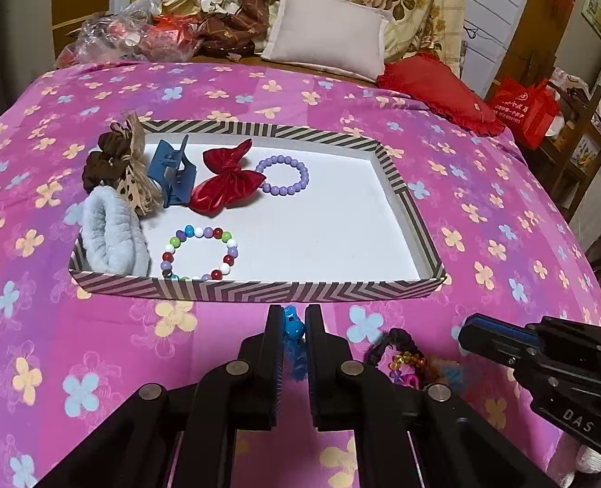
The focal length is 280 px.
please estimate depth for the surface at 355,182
Roughly 0.355 meters.
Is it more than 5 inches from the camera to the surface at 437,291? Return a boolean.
True
